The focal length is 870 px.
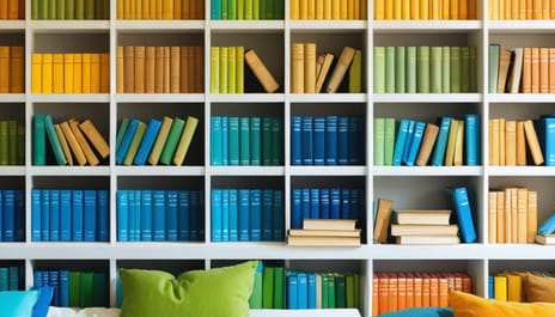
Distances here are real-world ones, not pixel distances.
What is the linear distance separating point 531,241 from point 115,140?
7.96 ft

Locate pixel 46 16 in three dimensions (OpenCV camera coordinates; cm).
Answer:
(-130, -80, 481)

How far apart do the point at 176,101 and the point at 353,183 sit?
3.88 ft

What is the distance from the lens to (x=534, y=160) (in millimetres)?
5163

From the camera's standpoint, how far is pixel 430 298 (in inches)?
199

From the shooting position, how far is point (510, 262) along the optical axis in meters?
5.35

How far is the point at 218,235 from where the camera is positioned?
497 centimetres

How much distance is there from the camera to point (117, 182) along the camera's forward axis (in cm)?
519

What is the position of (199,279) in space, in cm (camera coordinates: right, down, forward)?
(-40, 62, 452)

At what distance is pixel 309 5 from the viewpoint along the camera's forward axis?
4920 mm

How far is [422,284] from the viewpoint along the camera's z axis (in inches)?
199

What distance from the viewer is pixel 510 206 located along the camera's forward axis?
5094 millimetres

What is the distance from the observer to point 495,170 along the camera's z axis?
503 centimetres

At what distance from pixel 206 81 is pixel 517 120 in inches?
75.4

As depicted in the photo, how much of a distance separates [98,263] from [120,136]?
79cm

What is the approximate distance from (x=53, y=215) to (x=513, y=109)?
2790 mm

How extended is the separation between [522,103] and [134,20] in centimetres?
235

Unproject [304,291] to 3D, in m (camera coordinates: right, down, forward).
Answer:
(0.15, 0.74, 4.98)
